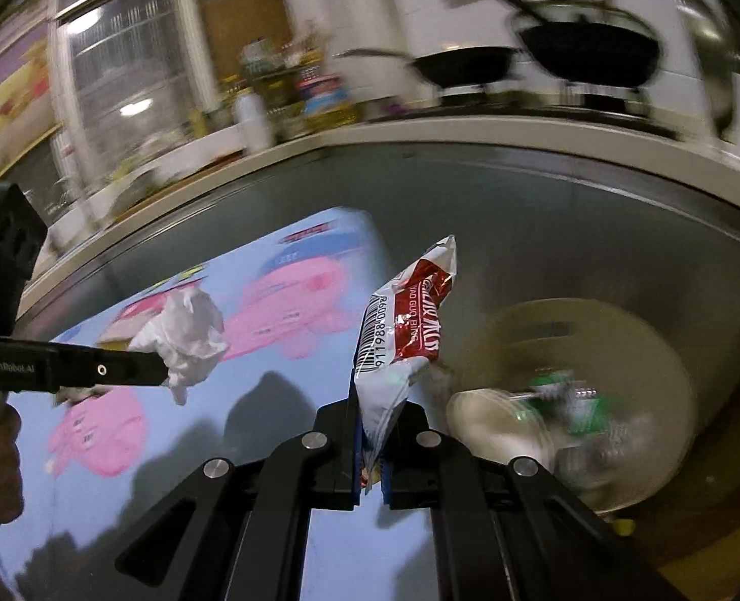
Input: How far away from the viewer does point (217, 117) sit?
Output: approximately 44.0in
Input: How far away from the viewer does point (282, 114) sit?
Output: approximately 43.7in
Input: How far away from the viewer does point (189, 372) sit?
Output: approximately 5.2in
Input: How far away from the viewer does point (330, 104) sit?
Output: approximately 38.8in
Input: How far away from the viewer does point (275, 133) sit?
Output: approximately 40.4in
Input: How far away from the viewer does point (299, 101) sit?
Output: approximately 45.1in
Input: So how far away from us is point (230, 229) in this picture?
Output: approximately 33.3in
